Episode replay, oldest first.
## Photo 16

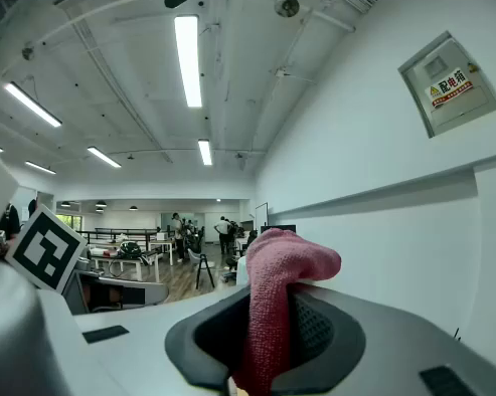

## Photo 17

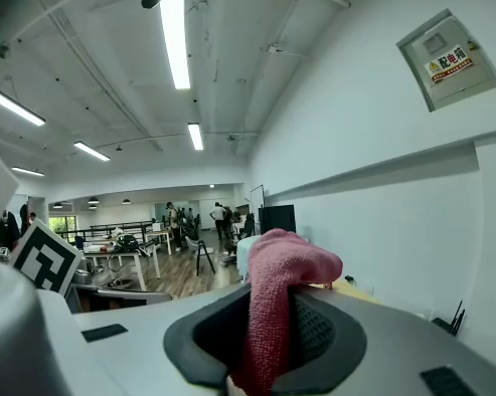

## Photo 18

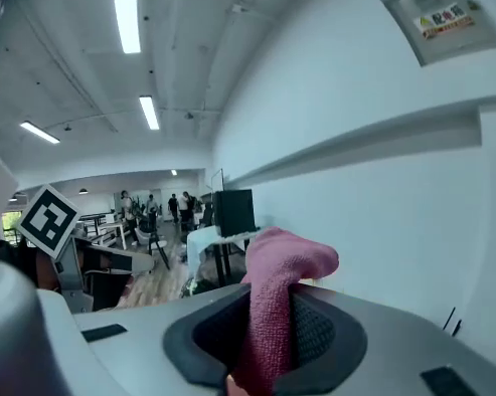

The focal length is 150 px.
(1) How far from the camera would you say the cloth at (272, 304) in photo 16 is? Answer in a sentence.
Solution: The range from the camera to the cloth at (272, 304) in photo 16 is 0.08 meters.
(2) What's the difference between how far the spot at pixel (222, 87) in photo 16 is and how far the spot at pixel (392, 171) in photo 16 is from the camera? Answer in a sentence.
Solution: The depth gap between the spot at pixel (392, 171) in photo 16 and the farther spot at pixel (222, 87) in photo 16 is 1.33 meters.
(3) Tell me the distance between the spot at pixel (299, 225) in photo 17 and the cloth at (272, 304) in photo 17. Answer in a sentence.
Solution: In the real scene, the spot at pixel (299, 225) in photo 17 and the cloth at (272, 304) in photo 17 are separated by 2.38 meters, point to point.
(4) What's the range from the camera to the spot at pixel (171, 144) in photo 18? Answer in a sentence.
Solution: The spot at pixel (171, 144) in photo 18 sits 4.11 meters from the camera.
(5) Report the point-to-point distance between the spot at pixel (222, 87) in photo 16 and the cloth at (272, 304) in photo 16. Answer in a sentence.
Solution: distance from the spot at pixel (222, 87) in photo 16 to the cloth at (272, 304) in photo 16 is roughly 2.66 meters
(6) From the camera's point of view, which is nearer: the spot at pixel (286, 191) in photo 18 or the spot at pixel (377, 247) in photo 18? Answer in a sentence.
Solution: Between the spot at pixel (286, 191) in photo 18 and the spot at pixel (377, 247) in photo 18, the one closer to the camera is the spot at pixel (377, 247) in photo 18.
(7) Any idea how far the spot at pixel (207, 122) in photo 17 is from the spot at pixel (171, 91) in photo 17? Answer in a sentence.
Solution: The distance of the spot at pixel (207, 122) in photo 17 from the spot at pixel (171, 91) in photo 17 is about 1.08 meters.
